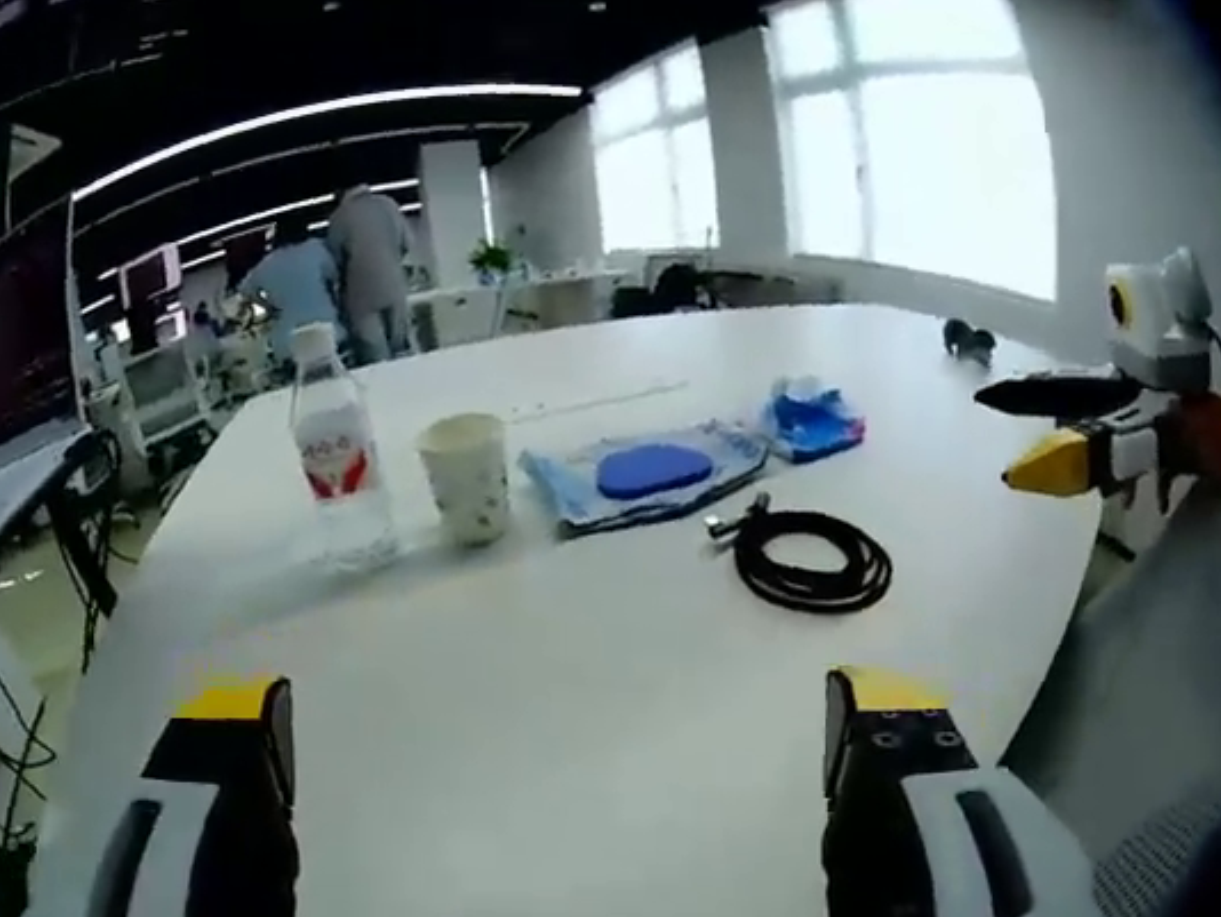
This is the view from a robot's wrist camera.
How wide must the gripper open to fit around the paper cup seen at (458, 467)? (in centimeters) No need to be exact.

5 cm

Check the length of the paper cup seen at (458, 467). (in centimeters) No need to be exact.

10 cm

